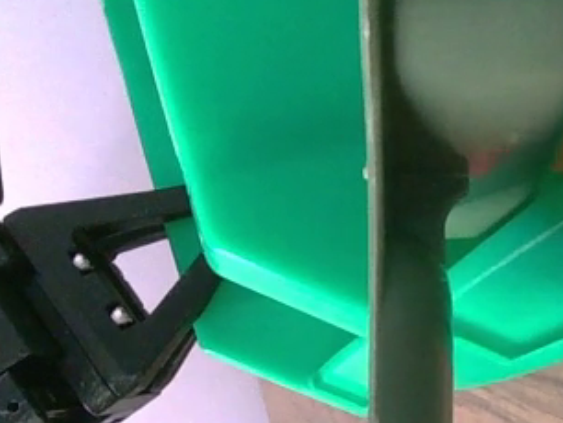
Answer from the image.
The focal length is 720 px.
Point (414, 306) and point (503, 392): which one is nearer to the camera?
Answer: Point (414, 306)
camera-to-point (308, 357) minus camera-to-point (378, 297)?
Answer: 14.3 cm
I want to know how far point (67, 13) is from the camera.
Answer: 73.6 cm
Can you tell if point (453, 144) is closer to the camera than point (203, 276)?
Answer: Yes
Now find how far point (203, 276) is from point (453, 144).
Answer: 15.9 cm
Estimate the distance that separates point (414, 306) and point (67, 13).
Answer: 71.4 cm
